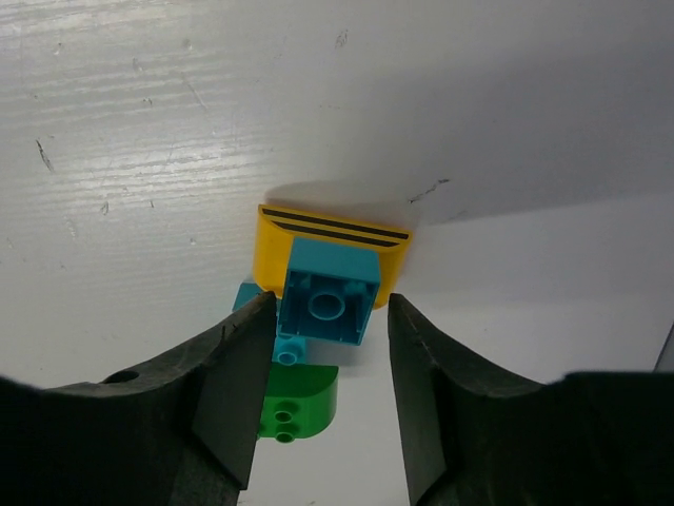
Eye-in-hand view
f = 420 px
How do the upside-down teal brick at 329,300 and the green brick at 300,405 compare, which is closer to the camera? It's the upside-down teal brick.
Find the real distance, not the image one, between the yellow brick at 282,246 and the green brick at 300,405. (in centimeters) About 7.8 cm.
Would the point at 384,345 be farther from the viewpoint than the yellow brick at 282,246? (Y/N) Y
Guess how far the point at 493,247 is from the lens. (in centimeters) Somewhere near 18.1 cm.
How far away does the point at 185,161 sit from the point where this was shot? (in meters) It's 0.159 m away.
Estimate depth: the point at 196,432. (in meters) 0.073 m or so.
